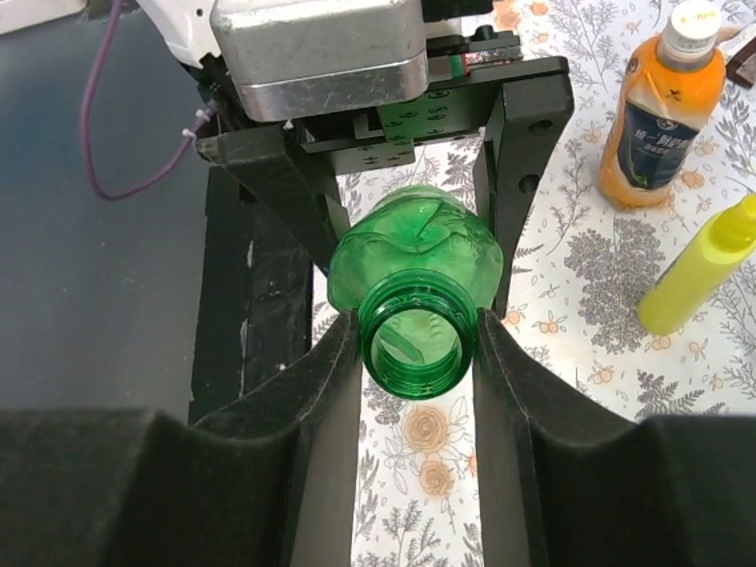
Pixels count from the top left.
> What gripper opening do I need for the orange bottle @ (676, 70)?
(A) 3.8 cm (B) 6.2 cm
B
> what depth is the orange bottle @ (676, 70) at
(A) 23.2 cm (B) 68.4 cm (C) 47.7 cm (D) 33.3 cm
D
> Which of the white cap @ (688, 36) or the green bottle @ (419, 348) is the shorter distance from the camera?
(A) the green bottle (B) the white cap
A
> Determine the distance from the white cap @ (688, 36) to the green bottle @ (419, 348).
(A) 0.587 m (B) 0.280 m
B
